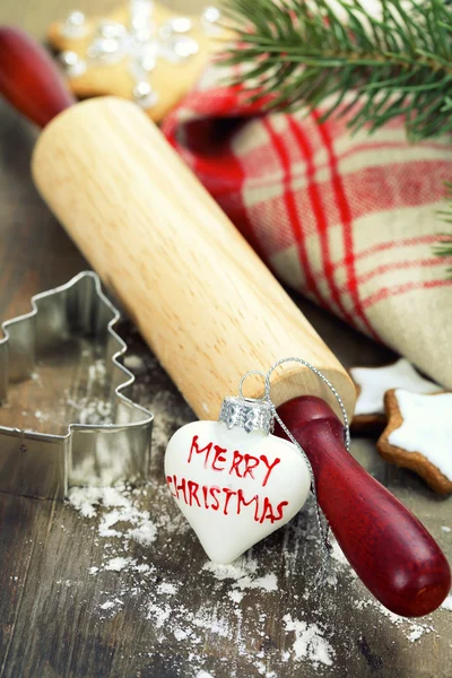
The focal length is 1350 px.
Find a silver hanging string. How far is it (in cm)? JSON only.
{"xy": [304, 454], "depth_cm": 42.4}
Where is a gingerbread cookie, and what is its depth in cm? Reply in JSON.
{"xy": [379, 388], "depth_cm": 49.4}
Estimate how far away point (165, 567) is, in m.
0.430
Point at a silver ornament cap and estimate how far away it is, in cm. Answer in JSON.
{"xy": [248, 414], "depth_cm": 42.0}
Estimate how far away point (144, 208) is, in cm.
50.1
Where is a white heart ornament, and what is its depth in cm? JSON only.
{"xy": [234, 485], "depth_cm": 41.9}
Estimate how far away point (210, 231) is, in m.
0.499
